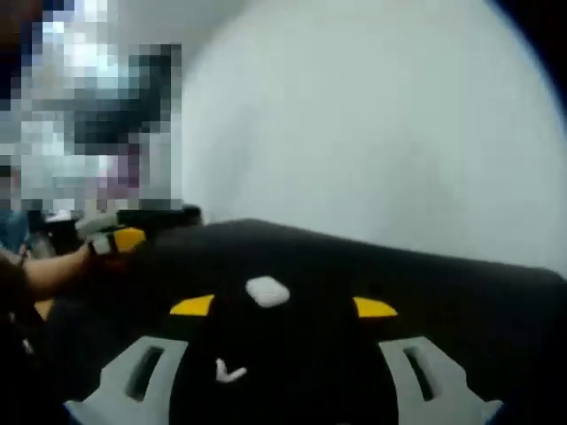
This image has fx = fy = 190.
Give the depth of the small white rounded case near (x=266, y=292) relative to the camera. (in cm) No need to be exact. 22 cm
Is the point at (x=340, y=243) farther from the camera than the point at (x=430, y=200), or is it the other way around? the point at (x=340, y=243)
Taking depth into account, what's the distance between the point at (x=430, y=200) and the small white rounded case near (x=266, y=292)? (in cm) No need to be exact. 40 cm
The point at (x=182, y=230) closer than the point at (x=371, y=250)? no
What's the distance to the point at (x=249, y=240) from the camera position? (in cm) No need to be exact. 50 cm
